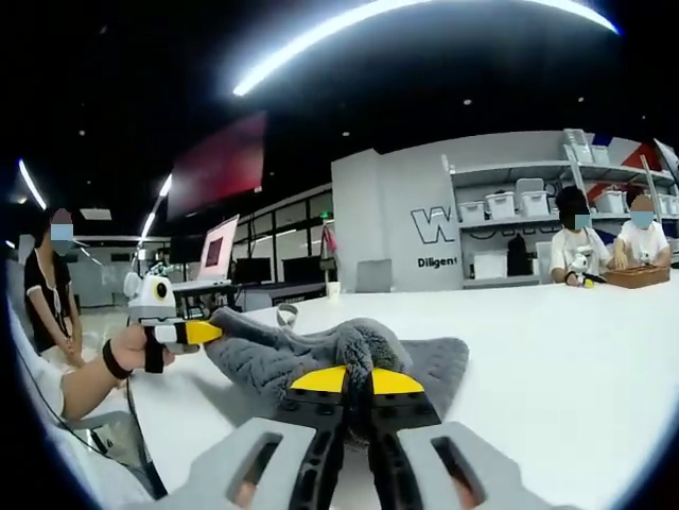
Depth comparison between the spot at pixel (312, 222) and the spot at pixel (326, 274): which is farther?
spot at pixel (312, 222)

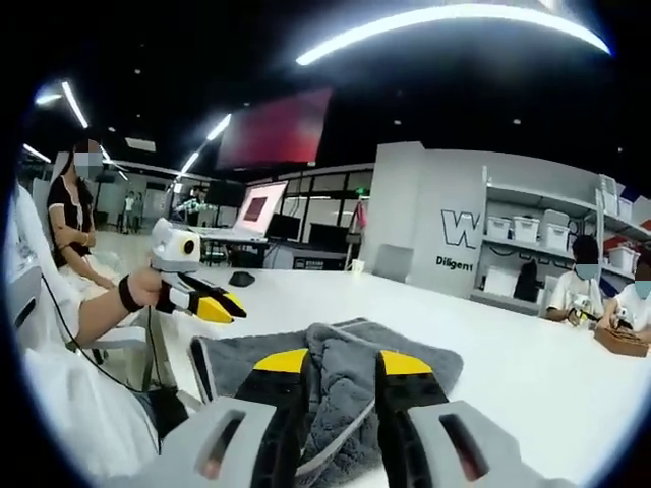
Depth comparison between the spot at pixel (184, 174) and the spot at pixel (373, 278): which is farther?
spot at pixel (184, 174)

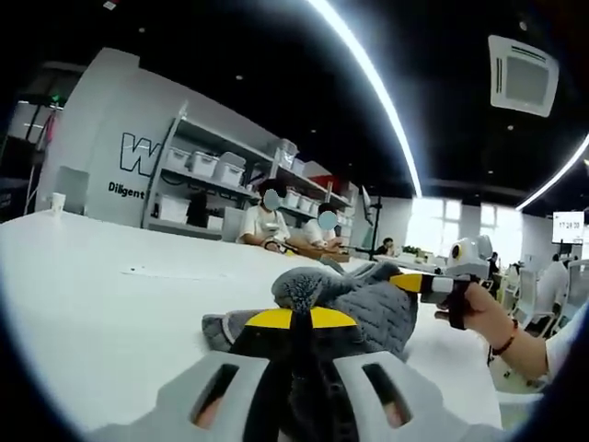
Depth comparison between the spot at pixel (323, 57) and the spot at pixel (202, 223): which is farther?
spot at pixel (202, 223)

